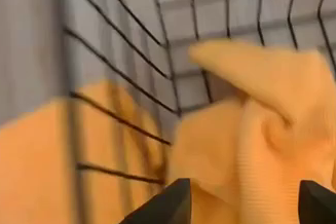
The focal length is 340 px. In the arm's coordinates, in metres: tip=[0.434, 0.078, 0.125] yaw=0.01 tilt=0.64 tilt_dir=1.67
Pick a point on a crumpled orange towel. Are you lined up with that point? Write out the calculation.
Crumpled orange towel: pixel (277, 122)
Where the gripper would land if lowered vertically: (246, 203)
Gap right in the image ≈ 0.016 m
Gap up in the image ≈ 0.041 m
Image right, in the arm's axes = (cos(yaw), sin(yaw)) = (cos(0.01), sin(0.01)) = (1.000, 0.010)
Image up, in the arm's axes = (-sin(yaw), cos(yaw)) = (-0.010, 1.000)
Move = gap right * image right + gap up * image up = 0.016 * (1.000, 0.010) + 0.041 * (-0.010, 1.000) = (0.016, 0.041) m
New position = tip + move = (0.434, 0.078) + (0.016, 0.041) = (0.450, 0.119) m
Length of the move = sqrt(0.016^2 + 0.041^2) = 0.044 m
Lined up (within 0.02 m)? 0.044 >= 0.02, so no
